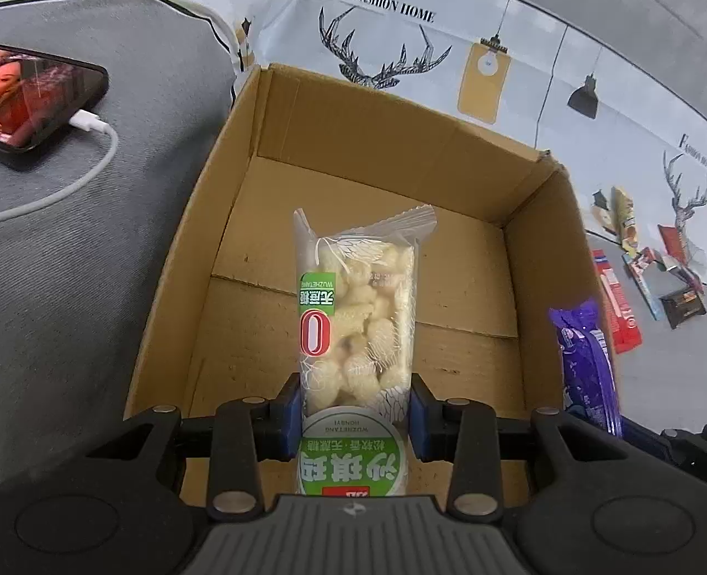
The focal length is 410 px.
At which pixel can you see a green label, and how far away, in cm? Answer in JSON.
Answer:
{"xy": [352, 459], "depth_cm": 12.7}

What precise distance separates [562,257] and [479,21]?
35.6 centimetres

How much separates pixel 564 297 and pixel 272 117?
0.281 metres

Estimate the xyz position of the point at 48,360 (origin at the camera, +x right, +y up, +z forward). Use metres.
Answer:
(-0.140, -0.034, 0.148)

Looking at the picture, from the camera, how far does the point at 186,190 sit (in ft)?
0.876

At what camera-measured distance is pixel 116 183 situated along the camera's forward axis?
0.193 m

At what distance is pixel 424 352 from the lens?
0.317 metres

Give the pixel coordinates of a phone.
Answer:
[10,103]

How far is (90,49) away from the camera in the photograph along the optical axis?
195 millimetres

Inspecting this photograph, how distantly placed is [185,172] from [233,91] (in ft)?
0.369

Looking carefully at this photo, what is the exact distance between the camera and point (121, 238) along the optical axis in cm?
20.0

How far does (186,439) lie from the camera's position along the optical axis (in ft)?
0.294

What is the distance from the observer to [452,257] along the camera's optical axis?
36.9 centimetres

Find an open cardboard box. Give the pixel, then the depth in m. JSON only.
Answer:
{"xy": [543, 258], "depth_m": 0.336}

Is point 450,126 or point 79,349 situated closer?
point 79,349

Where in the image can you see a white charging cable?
(36, 202)

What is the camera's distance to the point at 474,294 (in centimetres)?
35.5

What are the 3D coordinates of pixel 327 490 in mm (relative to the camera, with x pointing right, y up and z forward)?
(-9, -68, 126)

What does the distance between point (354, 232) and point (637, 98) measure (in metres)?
0.636

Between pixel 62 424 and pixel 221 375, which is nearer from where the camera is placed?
pixel 62 424

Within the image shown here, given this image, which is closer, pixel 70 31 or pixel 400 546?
pixel 400 546
